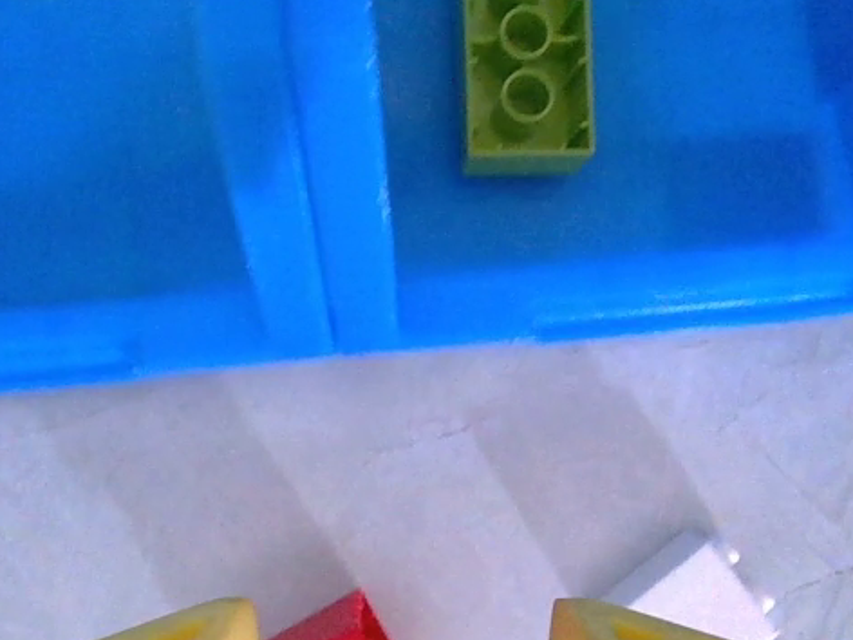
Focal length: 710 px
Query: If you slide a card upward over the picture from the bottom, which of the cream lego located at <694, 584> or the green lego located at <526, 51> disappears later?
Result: The green lego.
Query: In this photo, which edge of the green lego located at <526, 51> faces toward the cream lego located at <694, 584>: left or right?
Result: Right.
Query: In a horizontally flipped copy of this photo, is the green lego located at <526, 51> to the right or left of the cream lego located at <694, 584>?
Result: Right.
